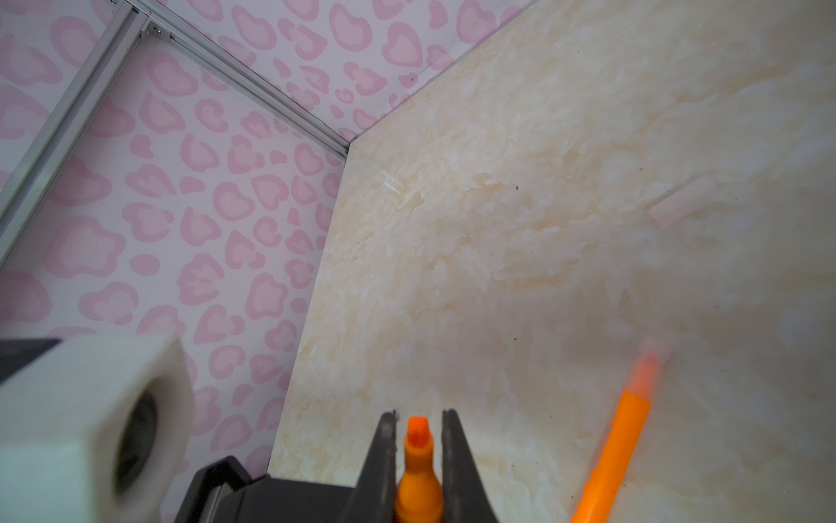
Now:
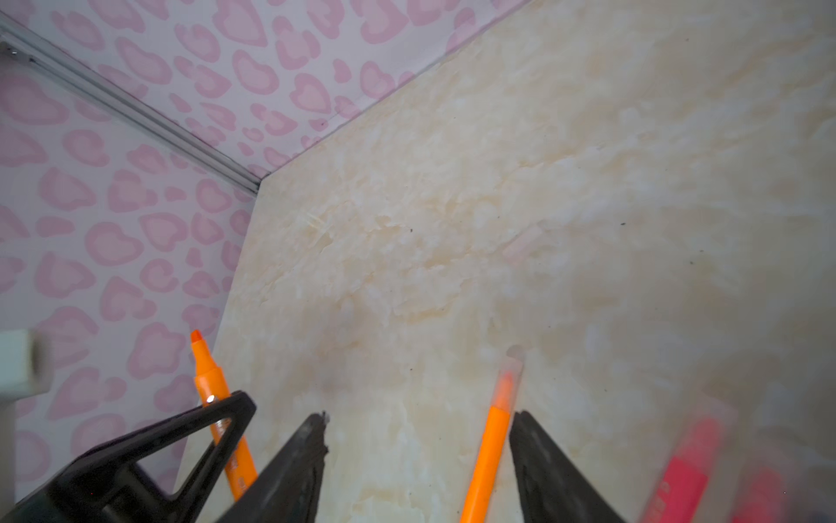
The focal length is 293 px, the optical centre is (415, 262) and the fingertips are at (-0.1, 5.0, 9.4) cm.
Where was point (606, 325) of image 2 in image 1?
[813, 309]
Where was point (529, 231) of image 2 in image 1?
[689, 185]
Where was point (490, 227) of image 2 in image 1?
[628, 182]
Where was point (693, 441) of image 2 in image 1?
out of view
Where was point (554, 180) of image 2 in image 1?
[734, 116]
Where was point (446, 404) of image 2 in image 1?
[559, 380]
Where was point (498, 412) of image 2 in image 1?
[634, 400]
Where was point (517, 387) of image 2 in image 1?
[663, 375]
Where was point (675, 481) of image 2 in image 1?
out of view
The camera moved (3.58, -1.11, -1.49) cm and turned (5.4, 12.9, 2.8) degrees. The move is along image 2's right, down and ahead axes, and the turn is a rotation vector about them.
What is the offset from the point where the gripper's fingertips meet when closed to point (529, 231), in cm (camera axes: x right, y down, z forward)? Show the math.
Same point in image 1: (689, 185)
Lens distortion: small
Corrected for the turn = (689, 185) rotated by (-5.4, -12.9, -2.8) degrees = (579, 214)
Shift in x = 579 - 529 = 50 px
Pixels from centre = 579 - 415 = 164 px
Depth = (focal length * move right - pixels from centre * move ahead) / shift = (293 * 3.58 - 164 * (-1.49)) / 50 = (1048.94 - (-244.36)) / 50 = 1293.3 / 50 = 25.9 cm
Right of the camera = (x - centre x) * depth / focal length = (529 - 415) * 25.9 / 293 = 10.1 cm
Down from the camera = (y - centre y) * depth / focal length = (231 - 262) * 25.9 / 293 = -2.7 cm
From the fingertips = (right, down, depth) - fingertips = (10.1, -2.7, 25.9) - (-0.1, 5.0, 9.4) = (10.2, -7.7, 16.5) cm
Between the fingers? no
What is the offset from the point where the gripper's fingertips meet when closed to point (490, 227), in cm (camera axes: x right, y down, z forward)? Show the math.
Same point in image 1: (628, 182)
Lens distortion: small
Corrected for the turn = (628, 182) rotated by (-5.4, -12.9, -2.8) degrees = (534, 211)
Shift in x = 534 - 490 = 44 px
Pixels from centre = 534 - 415 = 119 px
Depth = (focal length * move right - pixels from centre * move ahead) / shift = (293 * 3.58 - 119 * (-1.49)) / 44 = (1048.94 - (-177.31)) / 44 = 1226.25 / 44 = 27.9 cm
Right of the camera ~ 7.2 cm
Down from the camera ~ -3.1 cm
From the fingertips = (right, down, depth) - fingertips = (7.2, -3.1, 27.9) - (-0.1, 5.0, 9.4) = (7.3, -8.1, 18.5) cm
Between the fingers? no
